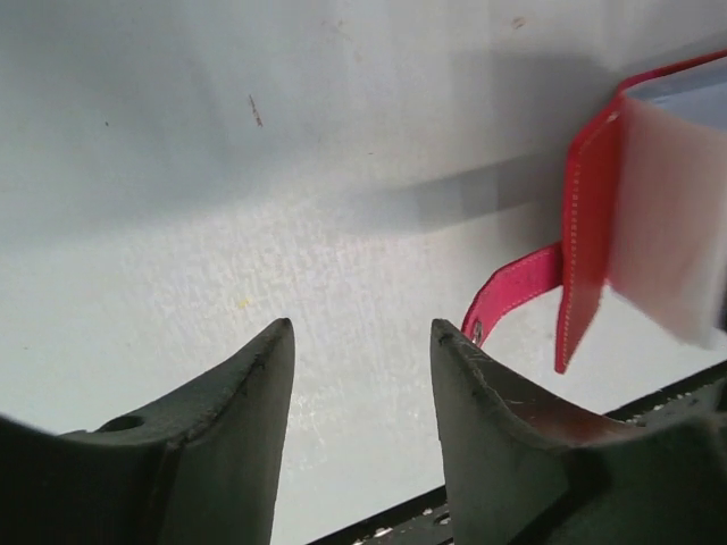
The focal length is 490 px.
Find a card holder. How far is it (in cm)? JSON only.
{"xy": [599, 254], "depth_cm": 21.0}
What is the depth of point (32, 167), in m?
0.151
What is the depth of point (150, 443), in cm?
5.5
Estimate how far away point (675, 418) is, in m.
0.356
